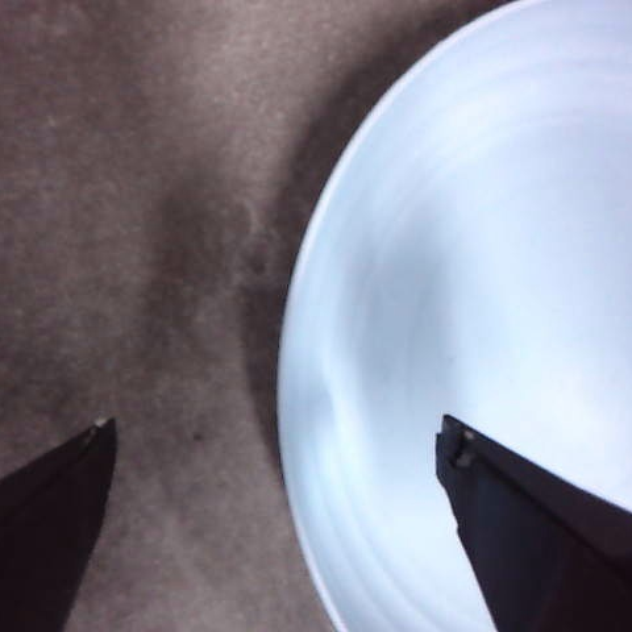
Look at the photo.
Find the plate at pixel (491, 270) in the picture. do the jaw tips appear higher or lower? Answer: lower
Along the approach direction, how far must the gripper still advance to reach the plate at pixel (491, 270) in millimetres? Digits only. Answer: 42
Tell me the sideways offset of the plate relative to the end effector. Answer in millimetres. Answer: 58 to the right
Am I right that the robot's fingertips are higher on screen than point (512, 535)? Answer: yes
